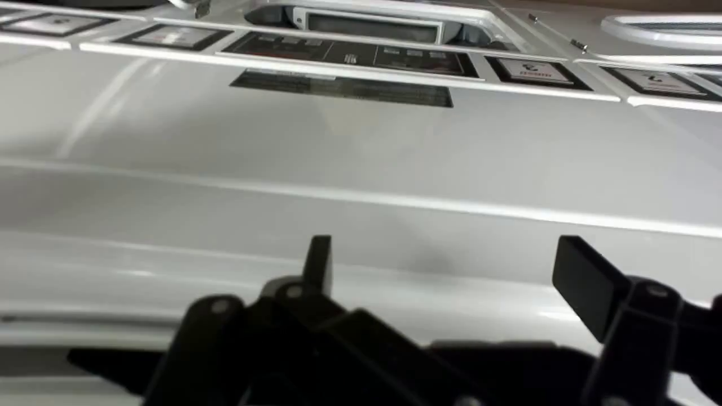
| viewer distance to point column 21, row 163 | 27 centimeters. |
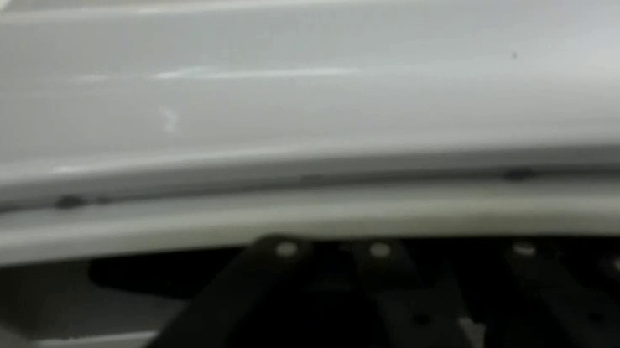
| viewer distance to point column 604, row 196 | 12 centimeters. |
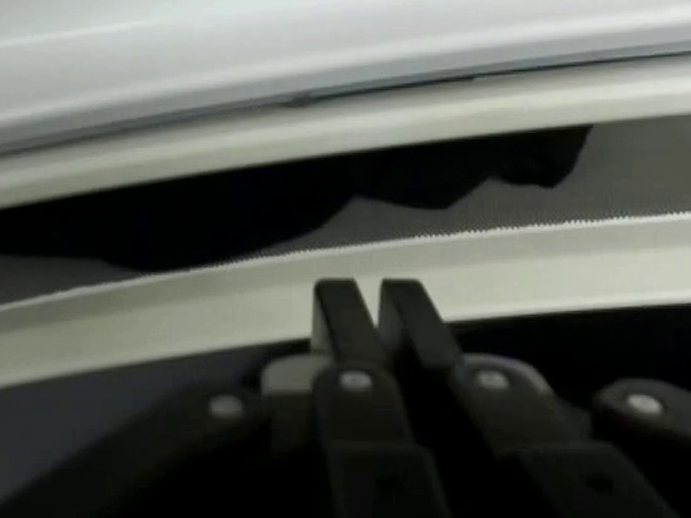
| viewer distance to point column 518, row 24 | 21 centimeters. |
